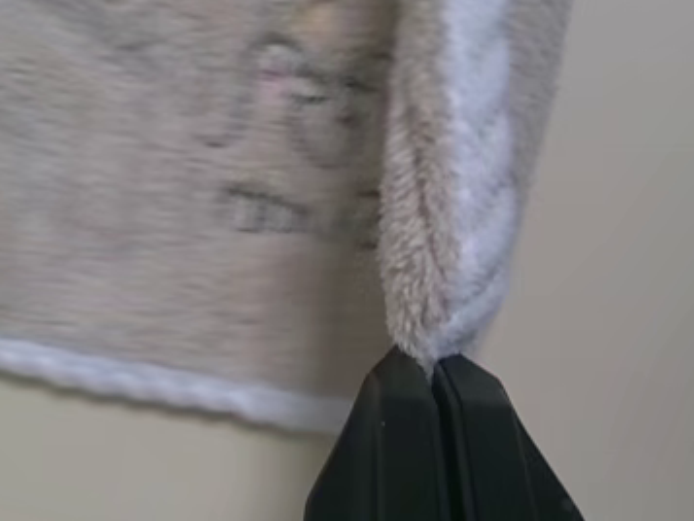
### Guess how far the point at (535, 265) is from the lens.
18.9 cm

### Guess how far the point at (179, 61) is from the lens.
18.9 cm

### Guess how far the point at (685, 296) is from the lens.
18.6 cm

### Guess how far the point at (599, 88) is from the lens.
18.7 cm

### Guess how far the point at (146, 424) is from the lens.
19.0 cm

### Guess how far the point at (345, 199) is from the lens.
18.9 cm

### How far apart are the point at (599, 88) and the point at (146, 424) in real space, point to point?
13.7 cm

